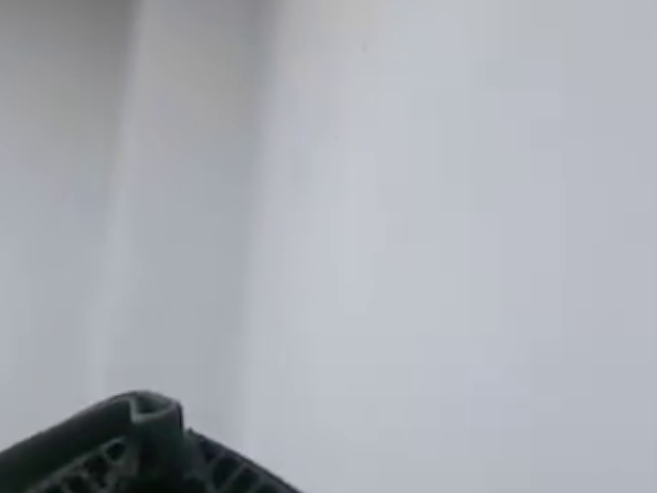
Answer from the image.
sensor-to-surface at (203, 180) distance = 131.0 centimeters
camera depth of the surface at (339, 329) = 96.2 centimeters
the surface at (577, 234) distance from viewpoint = 64.2 centimeters
